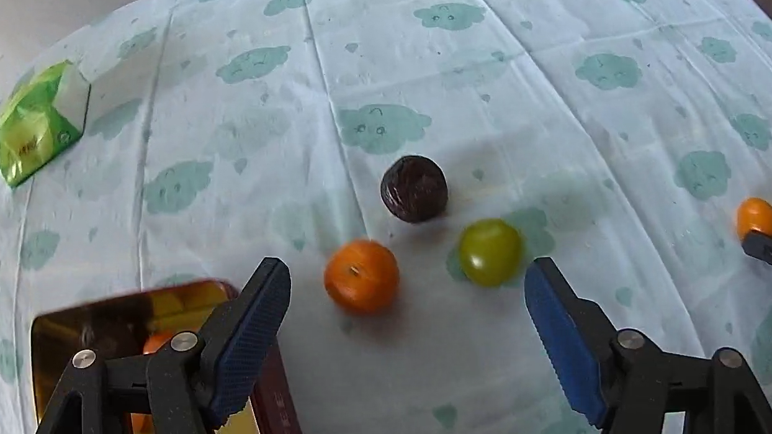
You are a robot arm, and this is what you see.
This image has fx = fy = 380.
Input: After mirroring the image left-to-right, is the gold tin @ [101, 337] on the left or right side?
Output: Right
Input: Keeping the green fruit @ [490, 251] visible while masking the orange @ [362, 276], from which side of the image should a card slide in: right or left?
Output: Left
